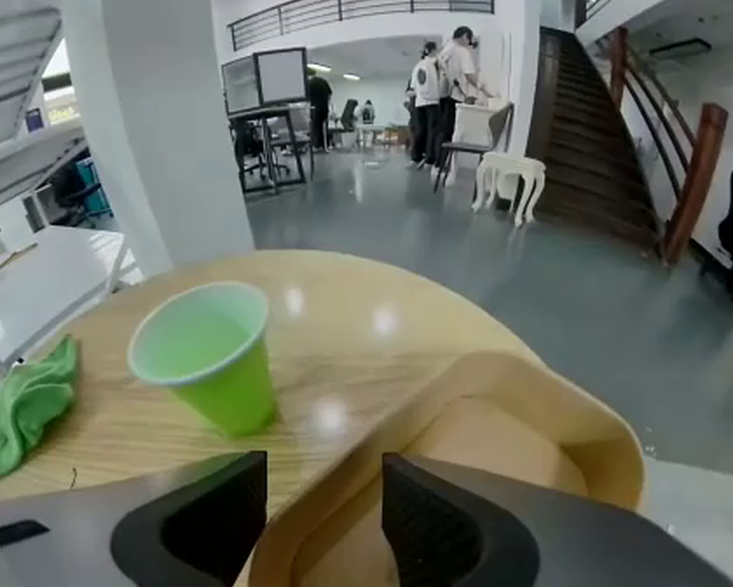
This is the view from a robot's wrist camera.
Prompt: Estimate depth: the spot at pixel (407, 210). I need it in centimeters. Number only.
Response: 184.1

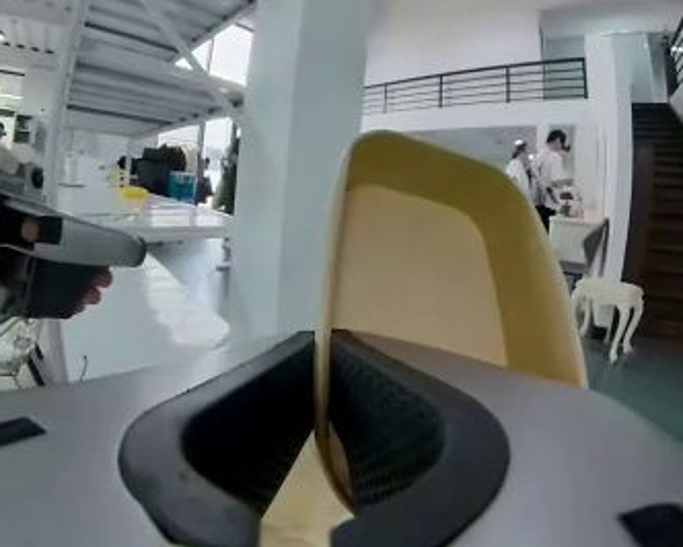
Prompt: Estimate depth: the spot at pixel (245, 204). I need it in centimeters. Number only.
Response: 75.5

